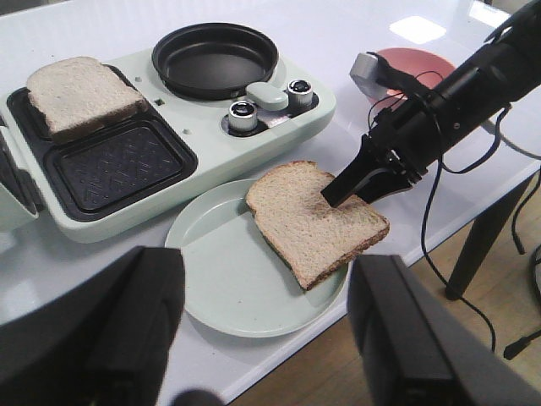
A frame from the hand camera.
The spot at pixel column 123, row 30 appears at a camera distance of 747 millimeters.
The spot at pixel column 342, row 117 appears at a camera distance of 596 millimeters.
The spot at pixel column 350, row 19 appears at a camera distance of 802 millimeters.
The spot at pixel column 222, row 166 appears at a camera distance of 444 millimeters.
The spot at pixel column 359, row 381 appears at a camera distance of 1100 millimeters.
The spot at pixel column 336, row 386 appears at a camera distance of 1091 millimeters.
